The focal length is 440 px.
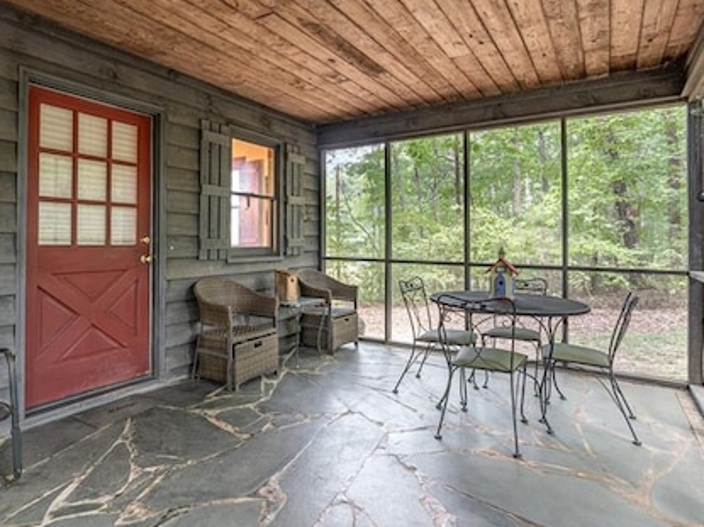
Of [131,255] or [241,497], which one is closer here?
[241,497]

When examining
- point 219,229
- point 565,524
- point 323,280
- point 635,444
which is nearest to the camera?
point 565,524

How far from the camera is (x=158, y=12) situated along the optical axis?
8.27 feet

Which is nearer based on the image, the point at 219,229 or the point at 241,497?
the point at 241,497

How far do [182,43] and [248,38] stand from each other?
497 millimetres

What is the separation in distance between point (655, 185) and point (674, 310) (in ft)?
5.56

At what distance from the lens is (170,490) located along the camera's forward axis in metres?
2.16

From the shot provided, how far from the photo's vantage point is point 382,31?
2.89 metres

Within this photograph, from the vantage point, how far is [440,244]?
700 cm

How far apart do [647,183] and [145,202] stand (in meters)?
6.27

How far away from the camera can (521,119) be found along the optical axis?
14.1 ft

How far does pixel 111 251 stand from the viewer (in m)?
3.20

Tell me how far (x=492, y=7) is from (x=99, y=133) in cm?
286

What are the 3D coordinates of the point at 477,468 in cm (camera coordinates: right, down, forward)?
(66, 108, 248)

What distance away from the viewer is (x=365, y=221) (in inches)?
269

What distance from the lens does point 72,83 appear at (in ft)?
9.10

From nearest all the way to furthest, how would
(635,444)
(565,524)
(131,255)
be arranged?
(565,524)
(635,444)
(131,255)

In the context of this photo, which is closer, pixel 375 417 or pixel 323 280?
pixel 375 417

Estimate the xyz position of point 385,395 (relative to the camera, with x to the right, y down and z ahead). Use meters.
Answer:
(0.24, 1.00, 3.48)

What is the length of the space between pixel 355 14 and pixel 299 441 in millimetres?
2660

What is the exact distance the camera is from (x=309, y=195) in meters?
5.25

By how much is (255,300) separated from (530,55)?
307cm

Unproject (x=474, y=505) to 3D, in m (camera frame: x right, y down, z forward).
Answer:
(0.55, 1.10, 2.15)
